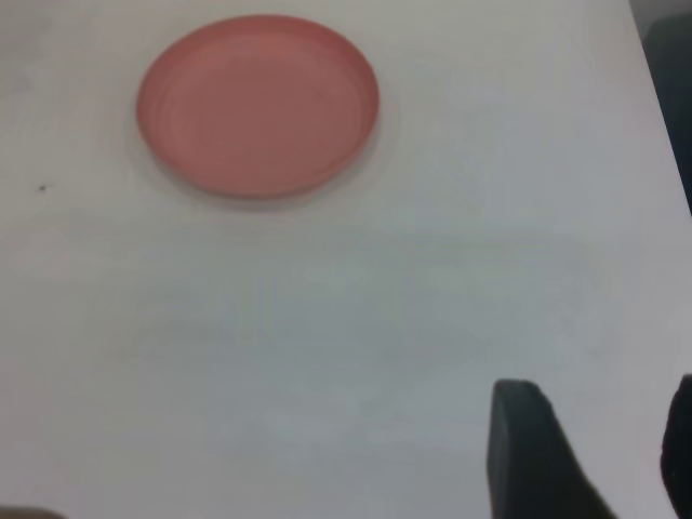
**Depth estimate for the spot at x=566, y=28, please. Use m. Round it. Leave out the unit.**
0.62

**Is the spot at x=274, y=140 farther from the camera than the spot at x=314, y=487, or is it the other way around?**
spot at x=274, y=140

**which is deeper the spot at x=355, y=389 or the spot at x=560, y=22**
spot at x=560, y=22

**What distance is the spot at x=537, y=375 from the camera at (m)? Round it. Leave out the unit.**
0.45

**Distance of the spot at x=518, y=301 from the lens (m)? Round it. Leave out the unit.**
0.48

**Can you measure the spot at x=314, y=487 to the spot at x=355, y=389 (m)? Round it. Leave out the unit.**
0.07

